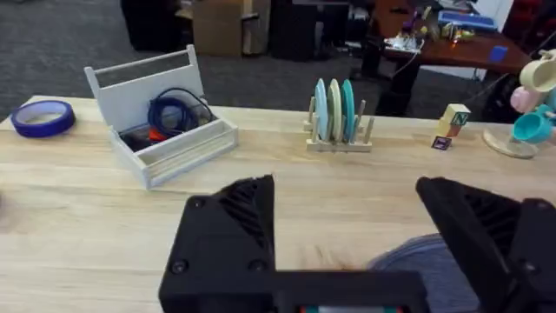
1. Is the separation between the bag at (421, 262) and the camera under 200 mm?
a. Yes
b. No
b
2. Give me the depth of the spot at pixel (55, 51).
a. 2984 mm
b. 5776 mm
a
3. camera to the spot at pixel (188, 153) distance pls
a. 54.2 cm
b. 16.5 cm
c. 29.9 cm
a
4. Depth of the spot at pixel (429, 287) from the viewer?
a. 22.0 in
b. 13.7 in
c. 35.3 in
b
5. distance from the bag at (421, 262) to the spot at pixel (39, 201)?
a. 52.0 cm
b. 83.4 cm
a
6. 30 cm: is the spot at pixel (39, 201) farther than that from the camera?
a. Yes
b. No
a
